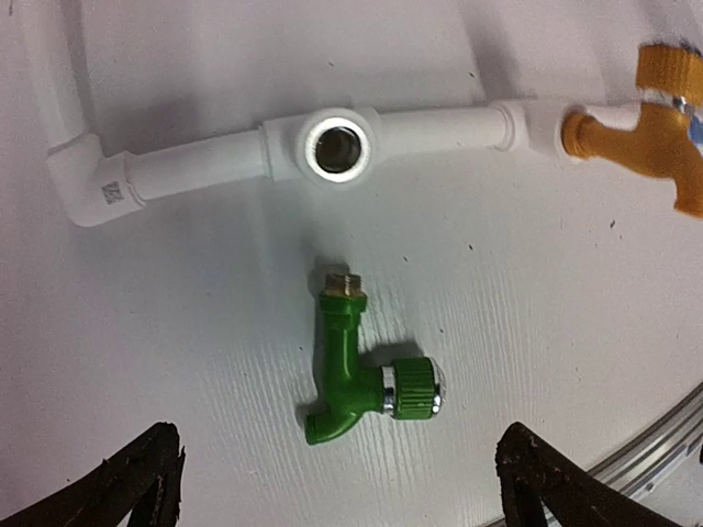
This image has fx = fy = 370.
Q1. To bring the camera into contact with one of the green faucet seen at (406,389) or the golden-orange faucet seen at (657,148), which needs more travel?
A1. the green faucet

Q2. Would it be accurate to say the golden-orange faucet seen at (657,148) is farther from the camera than the green faucet seen at (406,389)?
A2. no

Q3. Excluding the object nearer the left edge of the view, which one remains, the golden-orange faucet seen at (657,148) or the green faucet seen at (406,389)?
A3. the golden-orange faucet

Q4. Where would you grab the golden-orange faucet seen at (657,148), its right or left side, to pull it out toward the nearest side edge of the image?
A4. right

